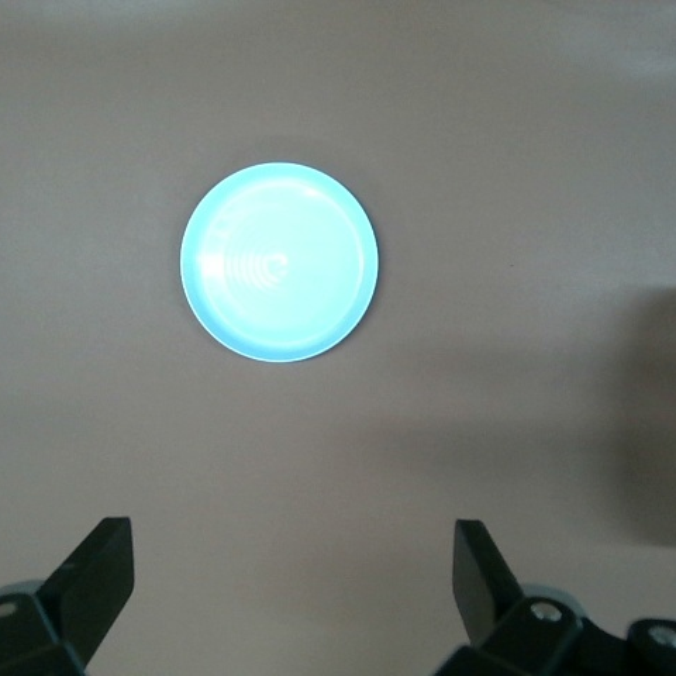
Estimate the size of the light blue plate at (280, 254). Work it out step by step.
True size ≈ 18.5 cm
Edge pixels: (180, 262), (378, 262)
Apparent size = 378 - 180 = 198 px
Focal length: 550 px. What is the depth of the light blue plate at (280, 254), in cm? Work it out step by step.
Distance = focal length · true size / apparent size = 550 · 18.5 / 198 = 51.4 cm
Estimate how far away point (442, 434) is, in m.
0.535
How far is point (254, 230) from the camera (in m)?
0.519
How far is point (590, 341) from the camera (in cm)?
52.5
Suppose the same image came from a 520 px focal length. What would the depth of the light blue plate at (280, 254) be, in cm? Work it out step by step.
Distance = focal length · true size / apparent size = 520 · 18.5 / 198 = 48.6 cm
